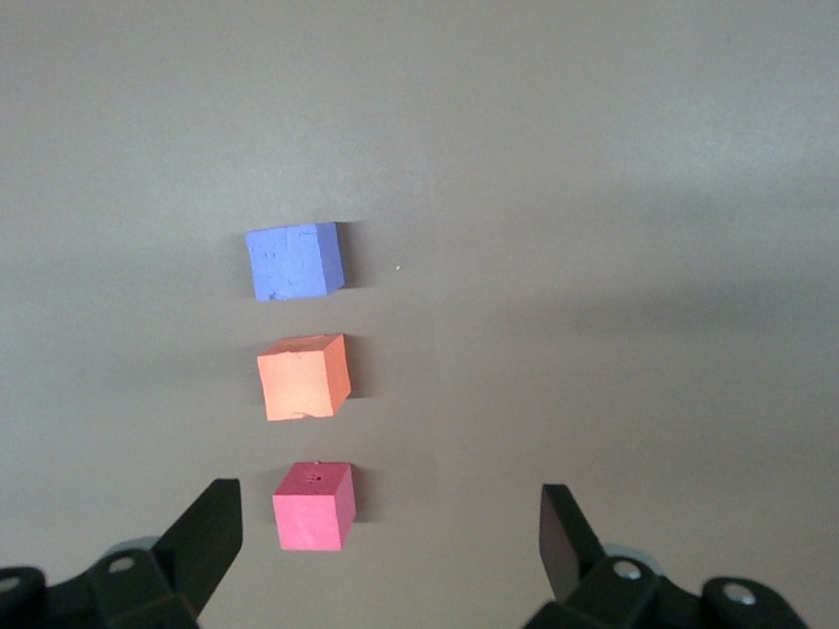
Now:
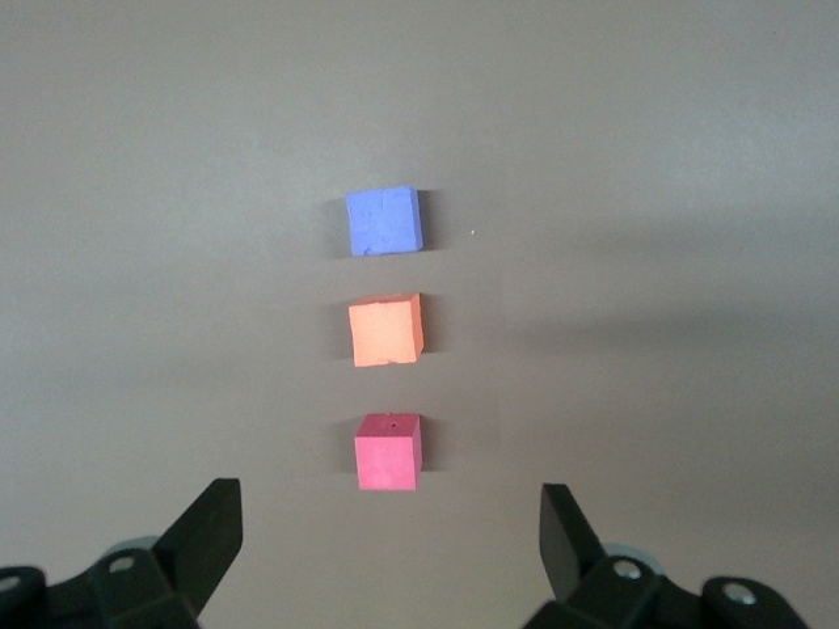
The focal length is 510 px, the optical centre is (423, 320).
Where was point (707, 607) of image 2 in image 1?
on the gripper
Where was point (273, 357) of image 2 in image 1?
[190, 402]
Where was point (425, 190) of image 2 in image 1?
[344, 222]
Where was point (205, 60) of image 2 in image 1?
[93, 79]
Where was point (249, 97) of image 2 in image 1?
[146, 120]
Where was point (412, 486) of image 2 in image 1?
[337, 547]
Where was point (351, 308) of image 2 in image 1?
[260, 358]
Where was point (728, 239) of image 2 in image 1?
[681, 272]
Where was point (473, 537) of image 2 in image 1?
[414, 591]
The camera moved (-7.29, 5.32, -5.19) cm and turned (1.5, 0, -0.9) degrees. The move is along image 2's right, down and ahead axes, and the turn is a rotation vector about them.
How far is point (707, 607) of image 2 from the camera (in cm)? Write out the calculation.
Match in image 1: it moves with the camera, so can't triangulate
Depth: about 9.7 cm
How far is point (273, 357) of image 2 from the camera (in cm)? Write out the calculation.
Match in image 1: (190, 402)
Lens distortion: small
Without the rotation = (190, 402) rotated by (-1.5, 0, 0.9) degrees = (188, 412)
Disparity in x = 188 - 273 = -85 px
Pixels from centre = 188 - 423 = -235 px
Depth = (focal length * move right - pixels from centre * move ahead) / disparity = (510 * (-7.29) - (-235) * (-5.19)) / (-85) = (-3717.9 - 1219.65) / (-85) = -4937.55 / (-85) = 58.1 cm
